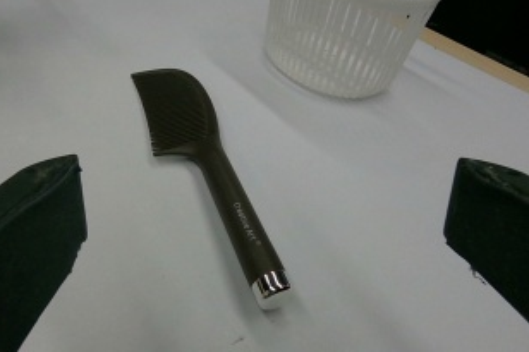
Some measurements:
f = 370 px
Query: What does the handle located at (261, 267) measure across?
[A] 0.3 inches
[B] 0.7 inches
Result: B
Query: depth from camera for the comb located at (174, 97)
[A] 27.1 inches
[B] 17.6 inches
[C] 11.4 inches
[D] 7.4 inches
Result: C
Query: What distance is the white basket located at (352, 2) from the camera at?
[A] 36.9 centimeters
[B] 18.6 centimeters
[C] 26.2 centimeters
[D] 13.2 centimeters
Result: C
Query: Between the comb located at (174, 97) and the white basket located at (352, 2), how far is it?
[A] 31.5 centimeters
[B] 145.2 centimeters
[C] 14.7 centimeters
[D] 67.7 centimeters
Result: C
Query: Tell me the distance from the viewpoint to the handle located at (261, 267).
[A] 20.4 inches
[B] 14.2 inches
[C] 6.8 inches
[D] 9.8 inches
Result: C
